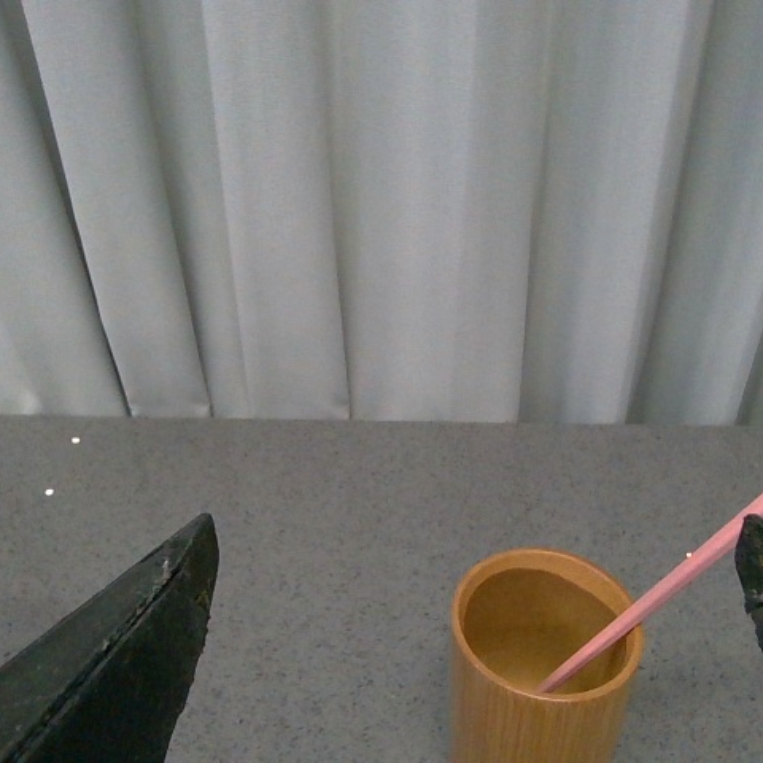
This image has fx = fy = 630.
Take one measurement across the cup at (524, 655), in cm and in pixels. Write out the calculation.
Physical span ≈ 7.8 cm
Endpoints: (452, 655), (639, 655)
Span in the image = 639 - 452 = 187 px
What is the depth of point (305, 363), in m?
0.60
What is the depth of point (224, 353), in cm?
61.3
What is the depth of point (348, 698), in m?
0.38
